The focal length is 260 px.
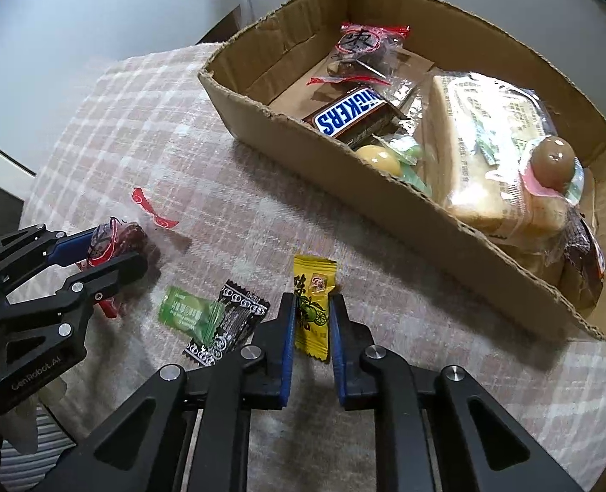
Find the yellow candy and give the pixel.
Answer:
(313, 307)

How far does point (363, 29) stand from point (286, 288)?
18.2 cm

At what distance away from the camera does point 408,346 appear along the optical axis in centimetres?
12.1

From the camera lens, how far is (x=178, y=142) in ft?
0.568

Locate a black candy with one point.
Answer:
[233, 324]

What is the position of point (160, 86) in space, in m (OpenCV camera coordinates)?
(-0.144, -0.157, 0.198)

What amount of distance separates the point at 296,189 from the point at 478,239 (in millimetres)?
105

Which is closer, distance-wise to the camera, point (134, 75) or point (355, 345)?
point (355, 345)

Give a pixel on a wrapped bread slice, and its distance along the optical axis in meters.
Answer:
[478, 145], 0.105 meters

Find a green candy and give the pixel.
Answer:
[184,313]

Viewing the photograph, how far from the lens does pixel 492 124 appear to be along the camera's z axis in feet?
0.341

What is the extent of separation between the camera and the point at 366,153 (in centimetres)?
12.7

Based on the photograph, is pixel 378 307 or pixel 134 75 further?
pixel 134 75

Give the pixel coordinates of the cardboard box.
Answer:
(265, 107)

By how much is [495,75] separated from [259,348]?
23.5cm

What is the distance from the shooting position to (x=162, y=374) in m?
0.063

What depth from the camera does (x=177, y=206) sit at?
0.159m

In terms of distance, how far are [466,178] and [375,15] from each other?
16.7 centimetres

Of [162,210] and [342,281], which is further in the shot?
[162,210]

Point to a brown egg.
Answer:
[554,158]

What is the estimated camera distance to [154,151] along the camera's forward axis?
0.574 feet

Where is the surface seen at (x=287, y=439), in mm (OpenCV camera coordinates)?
(-9, 106, 115)

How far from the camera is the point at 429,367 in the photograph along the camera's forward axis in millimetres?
117
